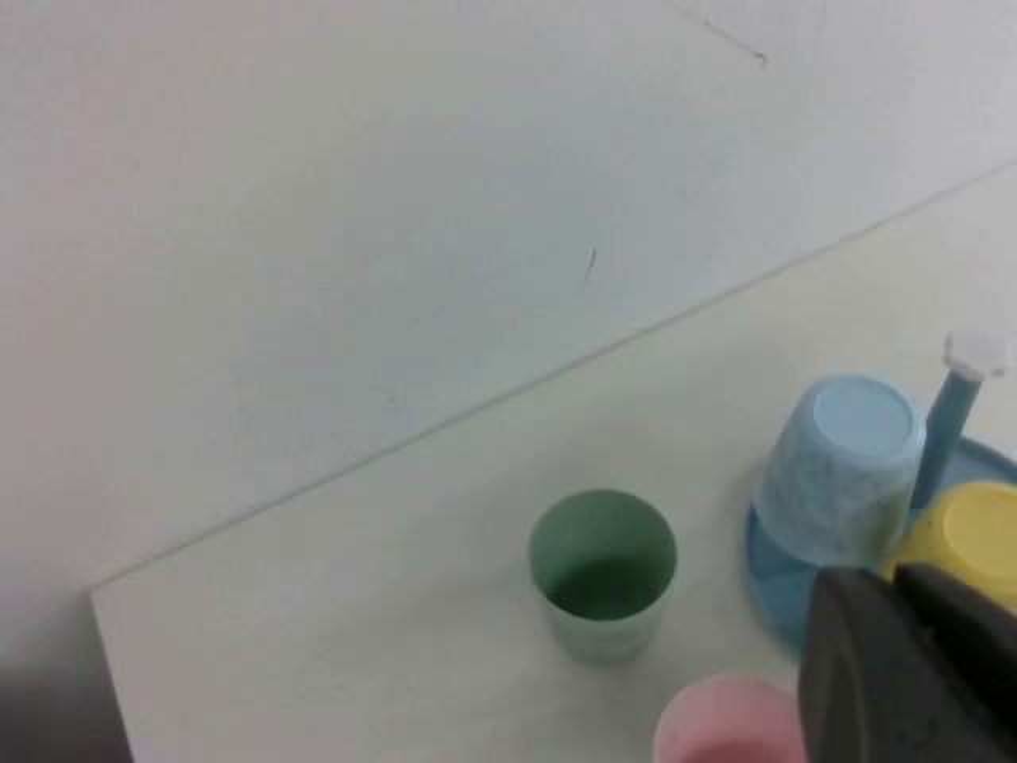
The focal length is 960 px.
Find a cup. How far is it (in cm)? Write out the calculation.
Pixel: (601, 544)
Edge pixels: (603, 490), (603, 663)
Size in the image = 663 - 490 = 173 px
Physical size ≈ 9.8 cm
Distance from the camera = focal length × physical size / size in the image = 960 × 9.8 / 173 = 54.4 cm
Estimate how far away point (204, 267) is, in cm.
49.1
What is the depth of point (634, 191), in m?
0.598
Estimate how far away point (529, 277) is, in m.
0.609
